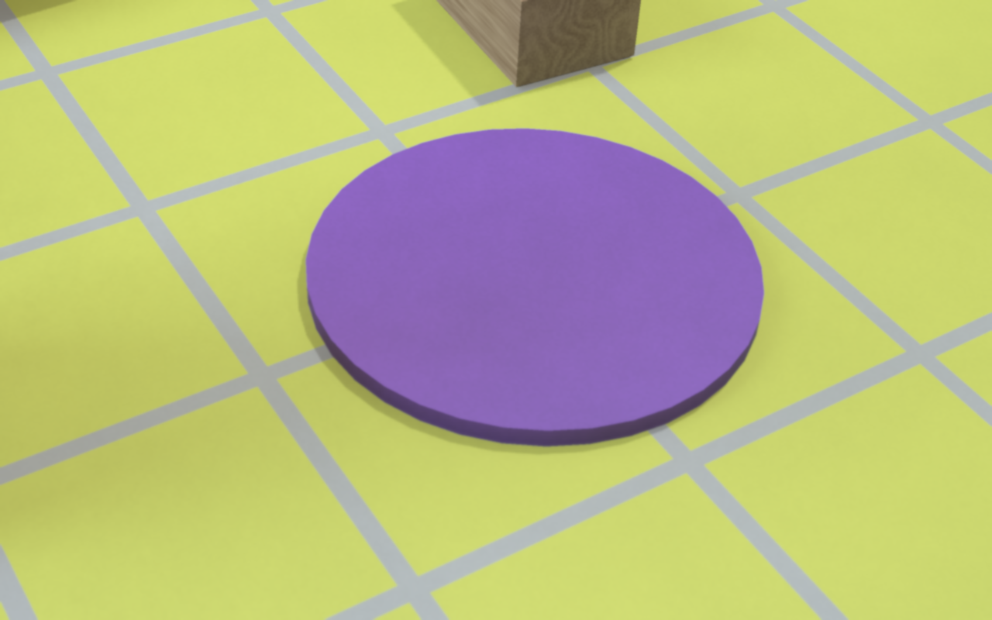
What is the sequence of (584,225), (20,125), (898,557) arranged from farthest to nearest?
(20,125), (584,225), (898,557)

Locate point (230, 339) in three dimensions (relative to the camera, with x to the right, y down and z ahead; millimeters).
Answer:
(-47, 5, 280)

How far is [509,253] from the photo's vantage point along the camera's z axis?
0.295 meters

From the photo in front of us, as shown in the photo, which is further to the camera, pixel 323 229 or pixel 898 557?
pixel 323 229

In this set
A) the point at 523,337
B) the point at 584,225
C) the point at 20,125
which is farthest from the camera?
the point at 20,125

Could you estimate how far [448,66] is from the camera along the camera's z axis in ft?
1.139

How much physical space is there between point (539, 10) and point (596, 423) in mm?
106

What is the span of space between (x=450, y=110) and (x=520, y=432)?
0.319ft

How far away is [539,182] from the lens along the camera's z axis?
0.311 metres

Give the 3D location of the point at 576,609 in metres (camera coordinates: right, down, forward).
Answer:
(0.012, 0.046, 0.240)

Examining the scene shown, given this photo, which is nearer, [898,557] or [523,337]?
[898,557]

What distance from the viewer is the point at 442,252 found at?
0.965 ft

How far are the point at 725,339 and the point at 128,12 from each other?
0.164 metres

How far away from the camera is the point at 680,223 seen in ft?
0.997

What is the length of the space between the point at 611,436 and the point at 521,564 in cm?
3.1

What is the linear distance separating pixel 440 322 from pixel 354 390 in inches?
0.81

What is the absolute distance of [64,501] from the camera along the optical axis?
251 mm

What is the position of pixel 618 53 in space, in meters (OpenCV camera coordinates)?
(0.027, -0.057, 0.349)

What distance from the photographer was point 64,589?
23.8cm

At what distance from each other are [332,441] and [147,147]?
91mm

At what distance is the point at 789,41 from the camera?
0.361 meters

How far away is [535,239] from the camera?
29.8cm
